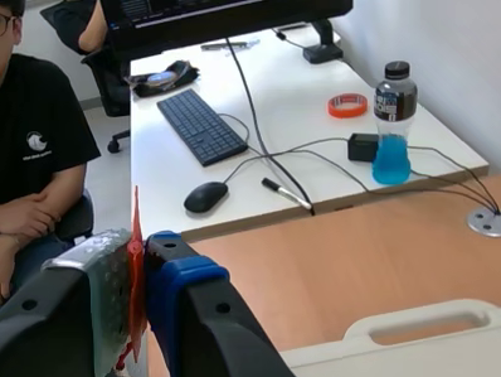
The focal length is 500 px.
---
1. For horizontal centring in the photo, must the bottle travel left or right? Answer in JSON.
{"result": "left"}
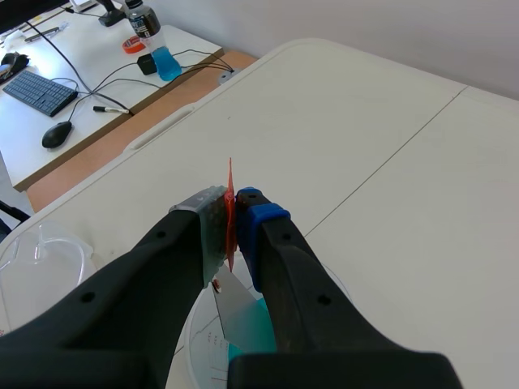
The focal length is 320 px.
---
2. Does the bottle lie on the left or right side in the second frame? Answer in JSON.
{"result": "left"}
